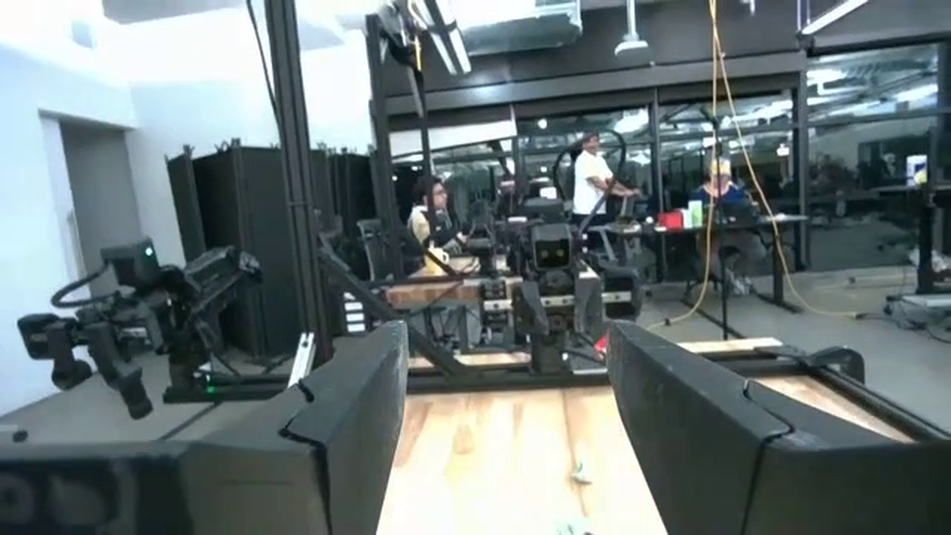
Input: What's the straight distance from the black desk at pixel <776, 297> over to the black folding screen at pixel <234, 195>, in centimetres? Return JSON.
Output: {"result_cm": 450.3}
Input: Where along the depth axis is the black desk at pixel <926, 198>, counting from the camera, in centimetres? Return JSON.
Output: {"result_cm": 325.2}
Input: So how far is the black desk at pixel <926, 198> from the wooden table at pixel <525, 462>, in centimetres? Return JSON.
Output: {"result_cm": 414.3}
